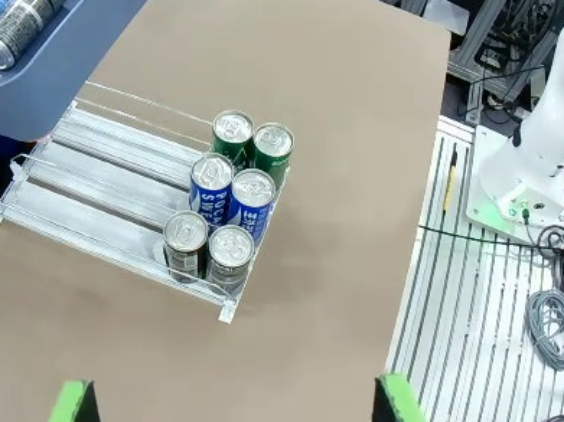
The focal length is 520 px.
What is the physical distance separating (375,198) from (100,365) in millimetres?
473

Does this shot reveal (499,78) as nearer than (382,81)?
No

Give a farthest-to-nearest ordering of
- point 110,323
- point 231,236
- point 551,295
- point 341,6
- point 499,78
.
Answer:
point 499,78, point 341,6, point 551,295, point 110,323, point 231,236

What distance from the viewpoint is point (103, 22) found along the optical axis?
51.6cm

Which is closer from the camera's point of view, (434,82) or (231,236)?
(231,236)

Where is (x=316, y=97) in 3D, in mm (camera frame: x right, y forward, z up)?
(61, 877, 195)

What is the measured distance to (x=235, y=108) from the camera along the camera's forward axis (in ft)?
2.74

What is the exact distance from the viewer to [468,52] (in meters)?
2.01

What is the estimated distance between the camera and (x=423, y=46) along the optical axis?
0.99 meters

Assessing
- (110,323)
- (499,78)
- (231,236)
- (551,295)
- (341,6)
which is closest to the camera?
(231,236)

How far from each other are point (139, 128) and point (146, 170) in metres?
0.08

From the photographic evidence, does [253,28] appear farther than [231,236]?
Yes

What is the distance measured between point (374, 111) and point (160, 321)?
505 mm

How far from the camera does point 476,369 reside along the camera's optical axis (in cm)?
84.2

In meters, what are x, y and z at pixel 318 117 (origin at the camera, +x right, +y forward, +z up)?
(0.061, 0.856, 0.156)

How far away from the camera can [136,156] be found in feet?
2.48

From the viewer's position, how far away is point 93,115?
0.78 metres

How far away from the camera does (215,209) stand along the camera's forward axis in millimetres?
636

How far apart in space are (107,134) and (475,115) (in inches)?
68.44

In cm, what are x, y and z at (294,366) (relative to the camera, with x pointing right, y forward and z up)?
(1.9, 65.8, -20.3)

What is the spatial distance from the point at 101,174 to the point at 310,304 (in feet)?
1.16

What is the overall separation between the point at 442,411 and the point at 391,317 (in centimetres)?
23.1

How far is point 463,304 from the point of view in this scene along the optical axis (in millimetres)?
894
